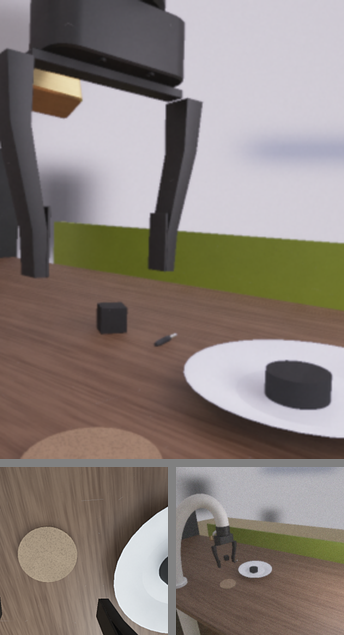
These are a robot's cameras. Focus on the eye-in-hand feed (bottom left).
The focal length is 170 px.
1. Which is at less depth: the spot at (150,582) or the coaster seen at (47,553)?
coaster seen at (47,553)
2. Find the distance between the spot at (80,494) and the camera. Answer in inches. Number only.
9.0
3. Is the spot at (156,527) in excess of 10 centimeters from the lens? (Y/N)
Y
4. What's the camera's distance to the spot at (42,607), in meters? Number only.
0.278
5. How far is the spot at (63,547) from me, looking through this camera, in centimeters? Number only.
24.4
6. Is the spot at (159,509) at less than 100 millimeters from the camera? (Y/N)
N
